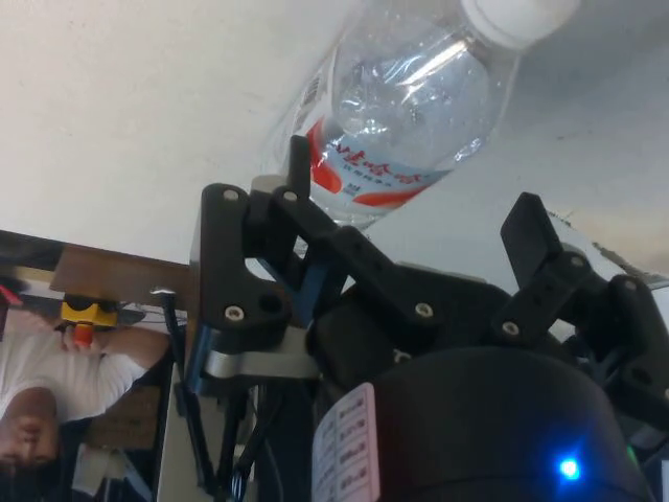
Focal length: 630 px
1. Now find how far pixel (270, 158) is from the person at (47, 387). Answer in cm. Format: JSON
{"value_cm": 168}
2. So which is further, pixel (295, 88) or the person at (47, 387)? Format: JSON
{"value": "person at (47, 387)"}
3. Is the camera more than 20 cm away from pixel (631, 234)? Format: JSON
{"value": true}
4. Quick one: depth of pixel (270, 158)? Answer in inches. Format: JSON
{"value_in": 15}
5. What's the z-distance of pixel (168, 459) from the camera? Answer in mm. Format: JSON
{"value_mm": 1331}
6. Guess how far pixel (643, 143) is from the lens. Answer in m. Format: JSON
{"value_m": 0.33}
